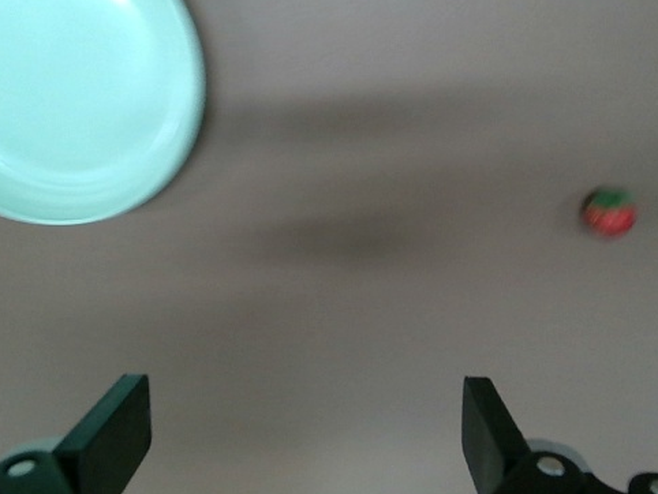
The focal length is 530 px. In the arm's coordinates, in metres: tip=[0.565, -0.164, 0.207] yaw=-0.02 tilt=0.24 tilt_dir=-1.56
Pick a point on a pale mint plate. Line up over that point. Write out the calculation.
Pale mint plate: at (53, 64)
Where the gripper would land: (323, 177)
Error right in the image ≈ -0.171 m
Error up in the image ≈ 0.081 m
Image right, in the arm's axes = (cos(yaw), sin(yaw)) = (cos(-0.02), sin(-0.02)) = (1.000, -0.020)
Image up, in the arm's axes = (-sin(yaw), cos(yaw)) = (0.020, 1.000)
Move = error right × image right + error up × image up = -0.171 × (1.000, -0.020) + 0.081 × (0.020, 1.000) = (-0.169, 0.084) m
Goal = tip + move = (0.565, -0.164) + (-0.169, 0.084) = (0.396, -0.080) m
Distance to move = √((-0.169)² + 0.084²) = 0.189 m
Lined up before the move (within 0.02 m)? 0.189 ≥ 0.02, so no
